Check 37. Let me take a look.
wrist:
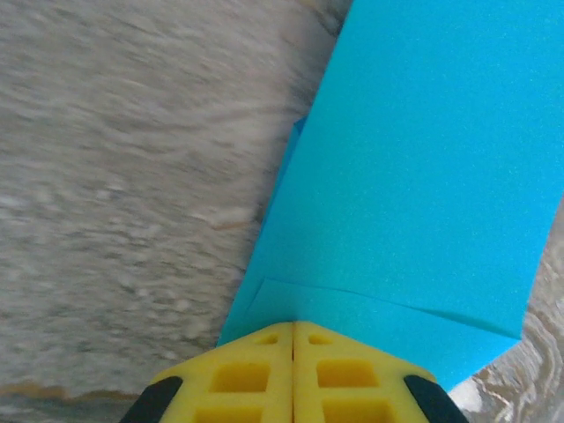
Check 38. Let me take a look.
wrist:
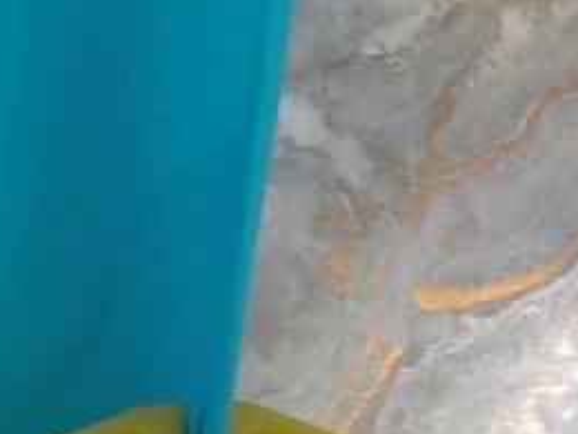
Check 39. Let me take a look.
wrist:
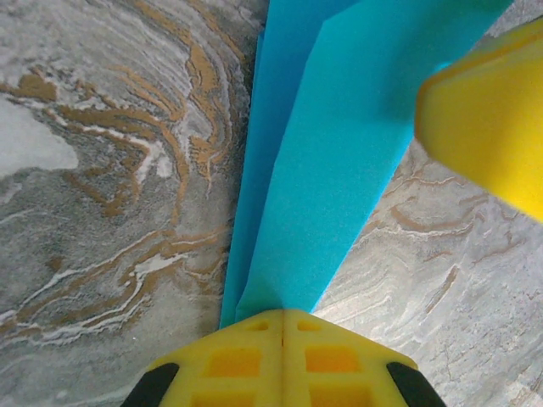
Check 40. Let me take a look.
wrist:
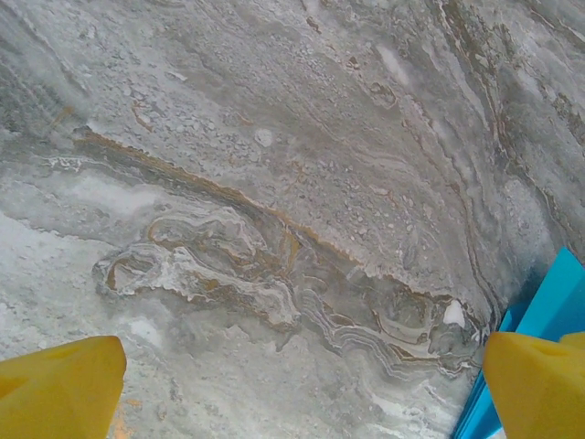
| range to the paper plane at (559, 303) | 27.5 centimetres |
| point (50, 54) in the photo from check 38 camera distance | 10.3 centimetres |
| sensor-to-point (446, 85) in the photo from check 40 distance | 26.9 centimetres |
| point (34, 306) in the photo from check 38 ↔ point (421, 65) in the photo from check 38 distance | 6.0 centimetres |
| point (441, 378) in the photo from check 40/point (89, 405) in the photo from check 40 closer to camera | Point (89, 405) in the photo from check 40 |
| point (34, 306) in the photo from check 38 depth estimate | 10.0 centimetres |
